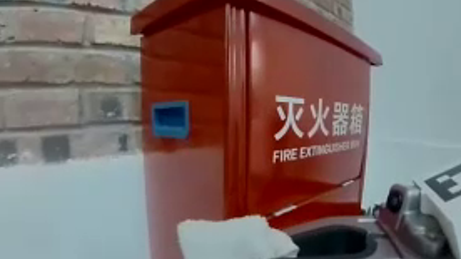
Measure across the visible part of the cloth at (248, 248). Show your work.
Real span ≈ 8.1 cm
Edge pixels: (182, 253), (295, 245)
Apparent span = √((295 - 182)² + (253 - 245)²) = 113 px
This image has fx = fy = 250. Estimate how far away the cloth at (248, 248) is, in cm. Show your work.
Distance = focal length × real span / apparent span = 250 × 8.1 / 113 = 17.9 cm
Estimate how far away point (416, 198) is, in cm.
15.2
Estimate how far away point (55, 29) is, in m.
0.317
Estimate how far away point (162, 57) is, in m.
0.268
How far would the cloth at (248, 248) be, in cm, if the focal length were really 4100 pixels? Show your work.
Distance = focal length × real span / apparent span = 4100 × 8.1 / 113 = 293.9 cm
